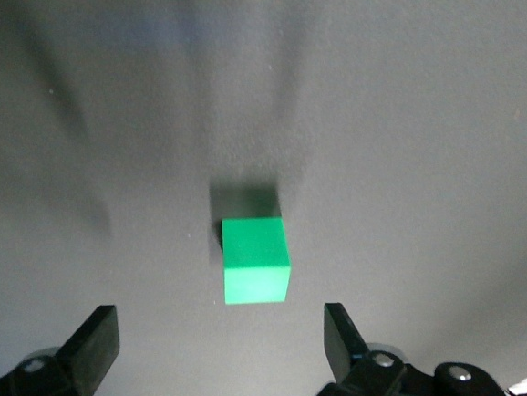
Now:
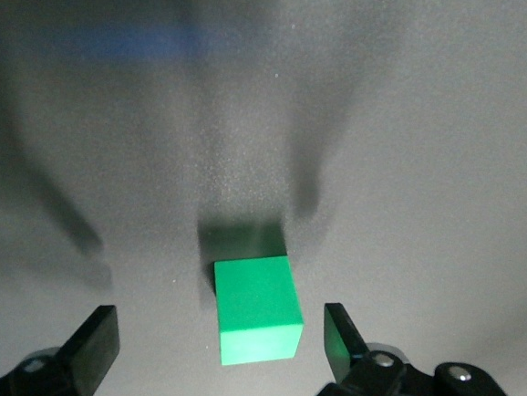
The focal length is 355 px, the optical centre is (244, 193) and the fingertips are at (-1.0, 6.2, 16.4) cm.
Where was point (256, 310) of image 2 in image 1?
[254, 255]
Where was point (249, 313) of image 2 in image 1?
[248, 256]
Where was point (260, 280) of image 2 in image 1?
[258, 234]
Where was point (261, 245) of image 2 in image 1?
[260, 206]
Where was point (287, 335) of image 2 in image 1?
[278, 276]
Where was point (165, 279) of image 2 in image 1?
[182, 233]
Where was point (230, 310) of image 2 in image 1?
[233, 256]
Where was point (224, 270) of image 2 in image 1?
[230, 226]
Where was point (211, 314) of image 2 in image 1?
[219, 269]
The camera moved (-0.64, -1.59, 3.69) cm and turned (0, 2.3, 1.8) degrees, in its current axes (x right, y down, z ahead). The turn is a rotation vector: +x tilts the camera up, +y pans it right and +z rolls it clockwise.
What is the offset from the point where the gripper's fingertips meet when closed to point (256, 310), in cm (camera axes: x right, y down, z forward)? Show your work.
In image 1: (254, 255)
Lens distortion: small
With the camera's turn undone = (254, 255) rotated by (0, -2.3, -1.8) degrees = (242, 255)
Parallax in y = 255 - 310 = -55 px
Pixels from centre = 255 - 193 = 62 px
Depth = (focal length * move down - pixels from centre * move ahead) / parallax = (355 * (-1.59) - 62 * 3.69) / (-55) = (-564.45 - 228.78) / (-55) = -793.23 / (-55) = 14.4 cm
Right of the camera = (x - centre x) * depth / focal length = (256 - 244) * 14.4 / 355 = 0.5 cm
Down from the camera = (y - centre y) * depth / focal length = (310 - 193) * 14.4 / 355 = 4.7 cm
From the fingertips = (right, down, depth) - fingertips = (0.5, 4.7, 14.4) - (-1.0, 6.2, 16.4) = (1.5, -1.5, -2.0) cm
Would closing now pinch that exact spot? maybe
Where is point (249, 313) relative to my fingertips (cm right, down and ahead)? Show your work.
In image 1: (248, 256)
Lens distortion: small
With the camera's turn undone = (248, 256) rotated by (0, -2.3, -1.8) degrees = (236, 256)
Parallax in y = 256 - 313 = -57 px
Pixels from centre = 256 - 193 = 63 px
Depth = (focal length * move down - pixels from centre * move ahead) / parallax = (355 * (-1.59) - 63 * 3.69) / (-57) = (-564.45 - 232.47) / (-57) = -796.92 / (-57) = 14.0 cm
Right of the camera = (x - centre x) * depth / focal length = (249 - 244) * 14.0 / 355 = 0.2 cm
Down from the camera = (y - centre y) * depth / focal length = (313 - 193) * 14.0 / 355 = 4.7 cm
From the fingertips = (right, down, depth) - fingertips = (0.2, 4.7, 14.0) - (-1.0, 6.2, 16.4) = (1.2, -1.5, -2.4) cm
Would closing now pinch that exact spot? maybe
